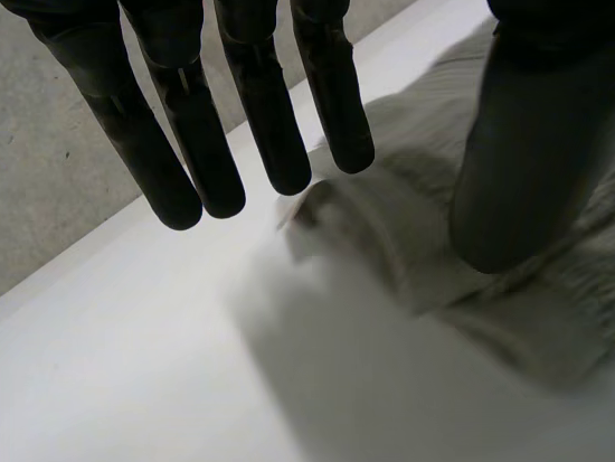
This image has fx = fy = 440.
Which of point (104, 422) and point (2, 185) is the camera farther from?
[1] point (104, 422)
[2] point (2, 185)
[2] point (2, 185)
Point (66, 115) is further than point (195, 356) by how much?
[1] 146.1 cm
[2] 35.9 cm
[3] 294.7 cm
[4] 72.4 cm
[2] 35.9 cm
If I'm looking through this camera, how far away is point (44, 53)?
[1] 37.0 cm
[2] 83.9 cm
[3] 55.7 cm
[3] 55.7 cm
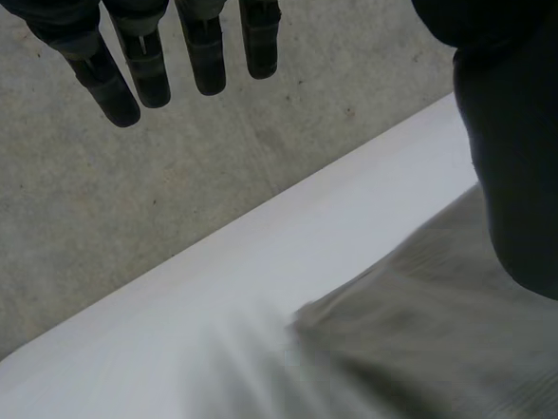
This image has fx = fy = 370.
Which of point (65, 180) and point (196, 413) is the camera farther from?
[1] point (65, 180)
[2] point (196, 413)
[1] point (65, 180)
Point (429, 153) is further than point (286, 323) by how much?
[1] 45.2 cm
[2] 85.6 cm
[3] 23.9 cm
[3] 23.9 cm
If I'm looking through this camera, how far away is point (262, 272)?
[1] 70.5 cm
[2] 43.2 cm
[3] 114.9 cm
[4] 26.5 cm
[2] 43.2 cm
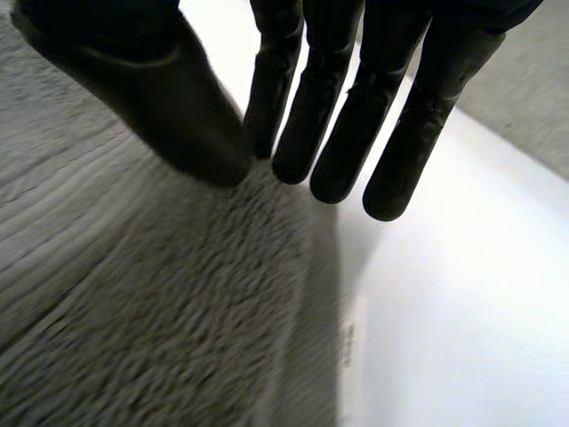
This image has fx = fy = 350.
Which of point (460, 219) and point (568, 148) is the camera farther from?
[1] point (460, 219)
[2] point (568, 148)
[2] point (568, 148)
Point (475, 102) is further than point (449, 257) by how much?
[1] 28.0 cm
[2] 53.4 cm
[1] 28.0 cm
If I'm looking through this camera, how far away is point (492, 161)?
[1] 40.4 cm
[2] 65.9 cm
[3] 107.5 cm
[1] 40.4 cm
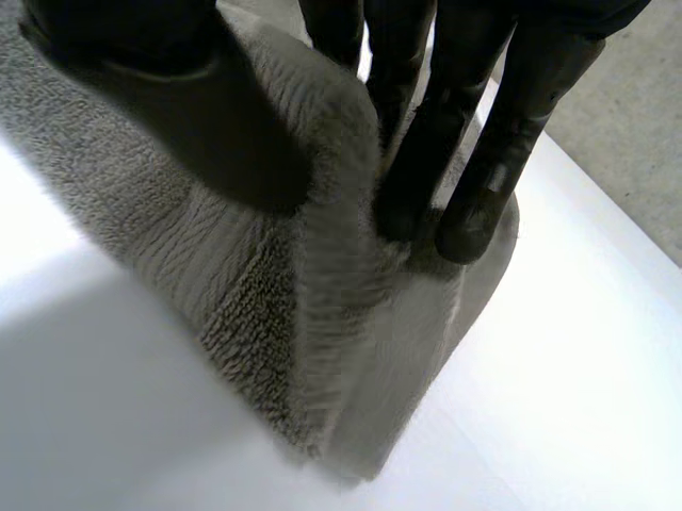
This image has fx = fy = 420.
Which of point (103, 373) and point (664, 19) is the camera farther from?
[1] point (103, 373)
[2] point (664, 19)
[2] point (664, 19)
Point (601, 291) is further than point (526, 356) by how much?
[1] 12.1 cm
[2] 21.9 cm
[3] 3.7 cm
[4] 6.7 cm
[1] 12.1 cm
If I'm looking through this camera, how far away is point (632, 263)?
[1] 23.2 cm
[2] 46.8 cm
[2] 46.8 cm
